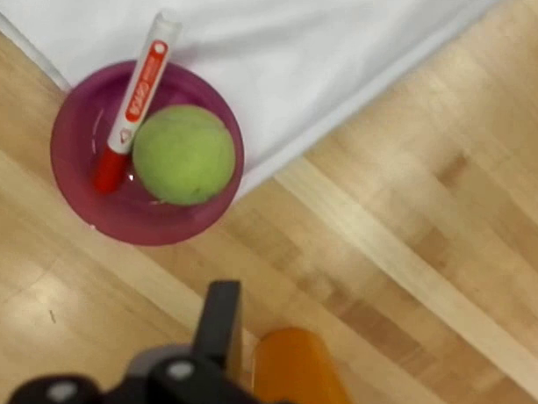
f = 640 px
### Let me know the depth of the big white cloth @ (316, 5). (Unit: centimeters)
43.2

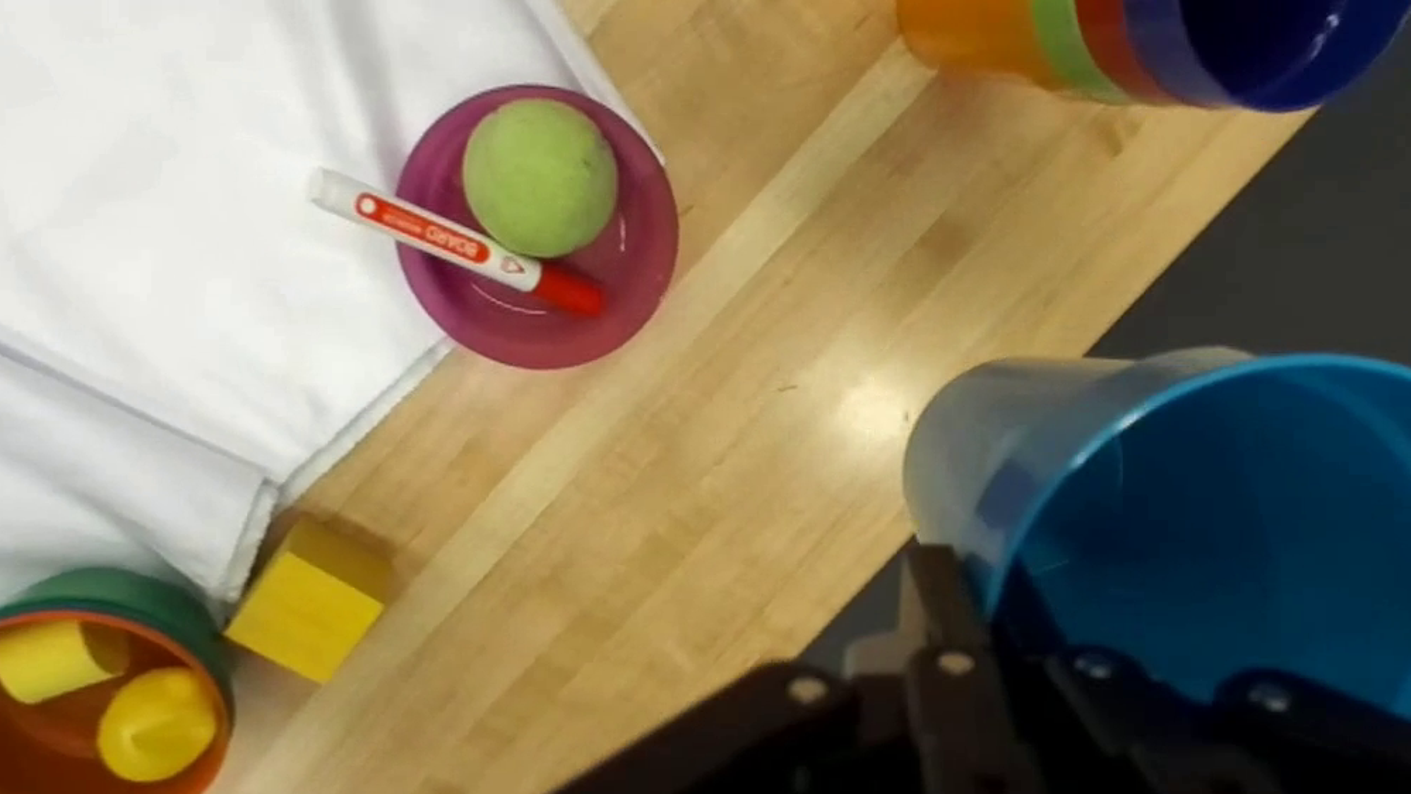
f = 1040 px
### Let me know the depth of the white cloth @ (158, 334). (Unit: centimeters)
45.6

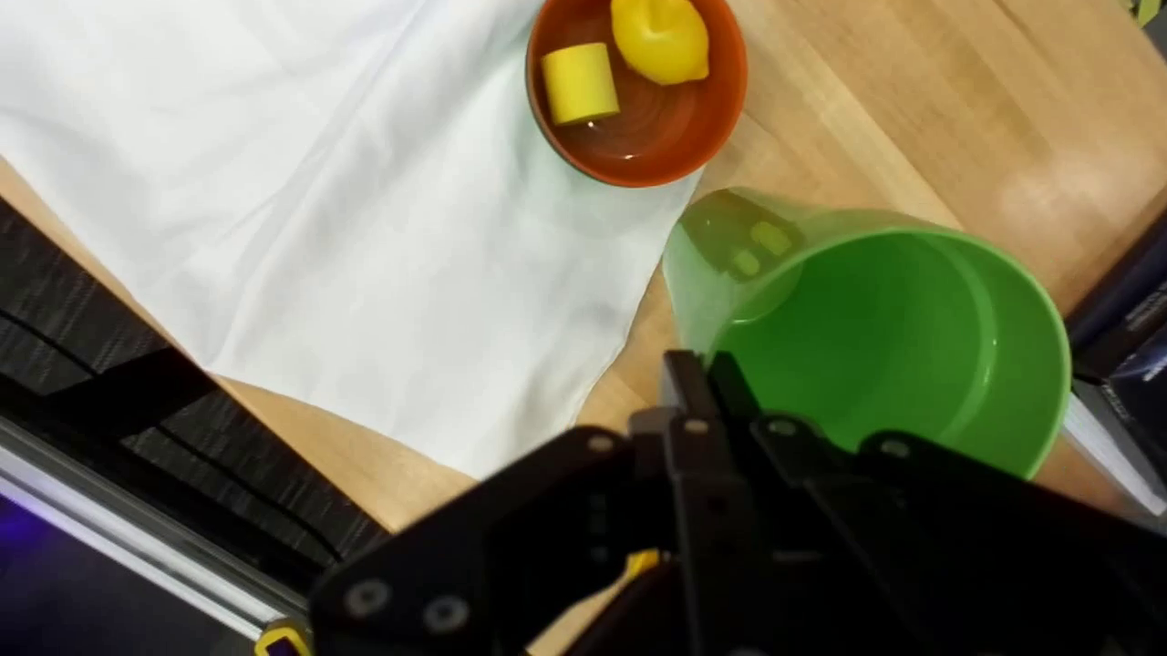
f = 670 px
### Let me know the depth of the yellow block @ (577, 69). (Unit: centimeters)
36.4

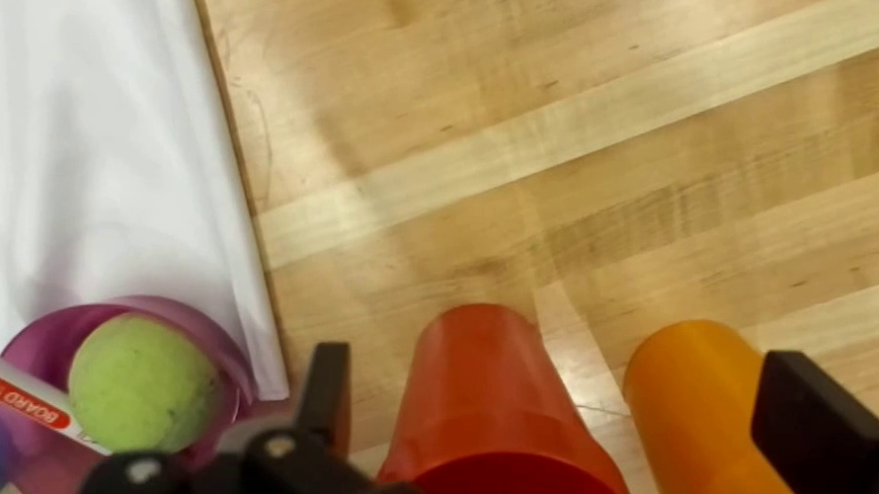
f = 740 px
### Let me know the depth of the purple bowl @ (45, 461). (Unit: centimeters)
34.6

